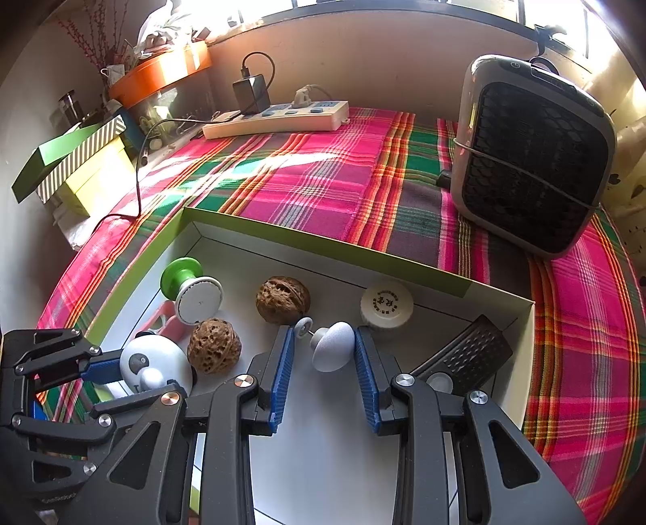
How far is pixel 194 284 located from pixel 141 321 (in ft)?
0.258

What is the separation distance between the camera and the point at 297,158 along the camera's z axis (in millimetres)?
260

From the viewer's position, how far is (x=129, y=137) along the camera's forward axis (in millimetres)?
391

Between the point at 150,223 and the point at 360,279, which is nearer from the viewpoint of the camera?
the point at 360,279

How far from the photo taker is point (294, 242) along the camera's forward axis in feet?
0.468

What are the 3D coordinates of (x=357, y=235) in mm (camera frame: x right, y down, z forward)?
(26, -26, 176)

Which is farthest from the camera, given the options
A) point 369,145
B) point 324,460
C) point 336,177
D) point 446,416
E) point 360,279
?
point 369,145

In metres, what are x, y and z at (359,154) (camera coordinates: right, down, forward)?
(0.043, -0.127, 0.249)

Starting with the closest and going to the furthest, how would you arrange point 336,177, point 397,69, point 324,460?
1. point 324,460
2. point 336,177
3. point 397,69

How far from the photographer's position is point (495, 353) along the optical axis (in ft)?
0.297

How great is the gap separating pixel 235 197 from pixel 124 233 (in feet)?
0.542

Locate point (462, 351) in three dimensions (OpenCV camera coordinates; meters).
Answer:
(0.064, 0.036, 0.095)

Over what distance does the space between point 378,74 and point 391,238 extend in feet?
1.212

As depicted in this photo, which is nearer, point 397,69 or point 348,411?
point 348,411

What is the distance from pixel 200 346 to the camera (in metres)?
0.112

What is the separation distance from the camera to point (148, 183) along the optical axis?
12.26 inches

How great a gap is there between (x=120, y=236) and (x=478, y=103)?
38.0 cm

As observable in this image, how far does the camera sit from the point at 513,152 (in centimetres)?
10.4

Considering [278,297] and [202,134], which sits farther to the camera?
[202,134]

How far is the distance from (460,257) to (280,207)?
0.489ft

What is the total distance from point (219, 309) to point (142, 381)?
0.071 meters

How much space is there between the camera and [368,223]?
0.182m

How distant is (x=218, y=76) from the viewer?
1.383 feet
